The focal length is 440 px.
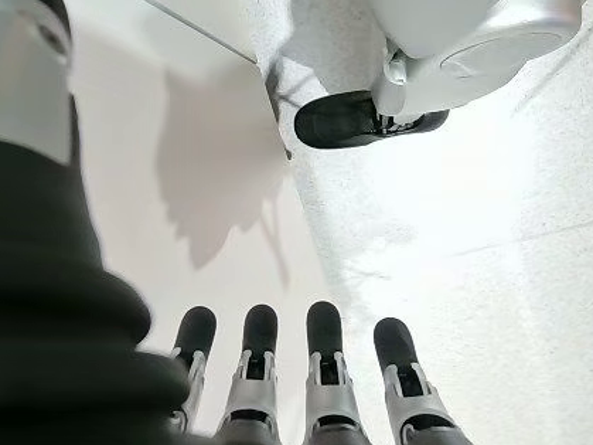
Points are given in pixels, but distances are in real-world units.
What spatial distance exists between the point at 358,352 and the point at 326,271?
0.408ft

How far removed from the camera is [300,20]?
0.486m

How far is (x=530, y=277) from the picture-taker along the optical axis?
23.20 inches

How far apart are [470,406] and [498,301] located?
0.508 feet

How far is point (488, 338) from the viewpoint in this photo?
1.995ft

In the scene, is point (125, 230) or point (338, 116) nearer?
point (125, 230)

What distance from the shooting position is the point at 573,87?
1.787ft

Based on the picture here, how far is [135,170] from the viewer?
17.4cm

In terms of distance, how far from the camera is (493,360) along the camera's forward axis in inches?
24.17

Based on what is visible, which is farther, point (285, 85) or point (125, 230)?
point (285, 85)

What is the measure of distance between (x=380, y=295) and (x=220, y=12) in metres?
0.402

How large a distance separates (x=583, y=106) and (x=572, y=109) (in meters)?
0.012

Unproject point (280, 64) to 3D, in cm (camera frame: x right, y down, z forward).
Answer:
(-1.8, -17.4, 49.8)

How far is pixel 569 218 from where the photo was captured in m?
0.573

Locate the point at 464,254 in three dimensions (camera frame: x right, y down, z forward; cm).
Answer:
(21.6, 4.2, 58.8)

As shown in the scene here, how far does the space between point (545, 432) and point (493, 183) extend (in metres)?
0.353

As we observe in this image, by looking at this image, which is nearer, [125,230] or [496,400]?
[125,230]

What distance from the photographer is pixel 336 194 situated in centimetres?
58.4

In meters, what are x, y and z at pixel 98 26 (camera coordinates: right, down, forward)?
(-0.075, -0.074, 0.170)

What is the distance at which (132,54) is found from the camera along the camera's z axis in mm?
192

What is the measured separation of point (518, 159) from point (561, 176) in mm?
54
